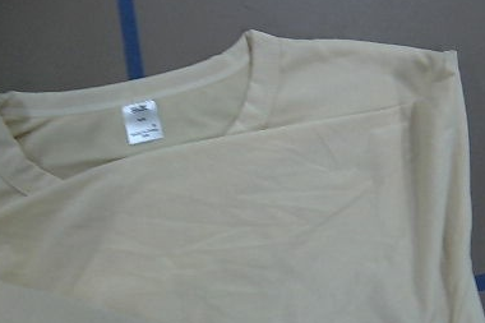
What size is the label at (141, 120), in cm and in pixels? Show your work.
True size ≈ 2.5 cm
Edge pixels: (138, 103), (146, 140)
Size in the image = √((146 − 138)² + (140 − 103)²) = 38 px
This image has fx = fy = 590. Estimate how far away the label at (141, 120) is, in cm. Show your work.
Depth = focal length × true size / size in the image = 590 × 2.5 / 38 = 38.8 cm
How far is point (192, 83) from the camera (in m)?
0.384
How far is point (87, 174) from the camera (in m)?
0.365
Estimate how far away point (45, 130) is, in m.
0.368
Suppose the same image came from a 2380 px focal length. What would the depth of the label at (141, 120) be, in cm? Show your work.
Depth = focal length × true size / size in the image = 2380 × 2.5 / 38 = 156.6 cm
